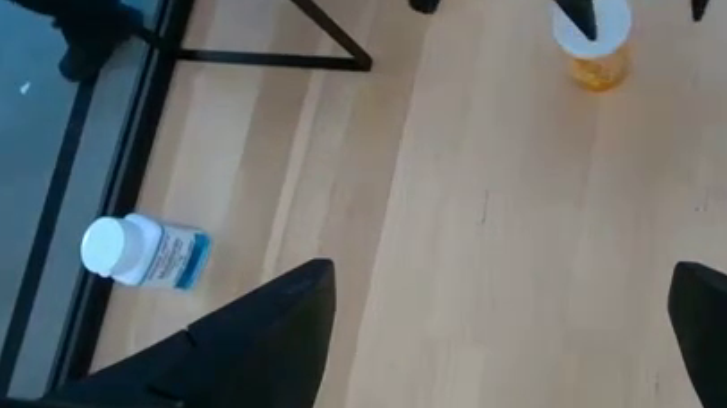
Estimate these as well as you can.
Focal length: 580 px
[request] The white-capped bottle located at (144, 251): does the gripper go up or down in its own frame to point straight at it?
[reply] Down.
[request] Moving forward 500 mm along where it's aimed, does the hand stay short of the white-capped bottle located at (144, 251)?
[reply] No.
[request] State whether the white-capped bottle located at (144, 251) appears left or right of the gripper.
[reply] Left.
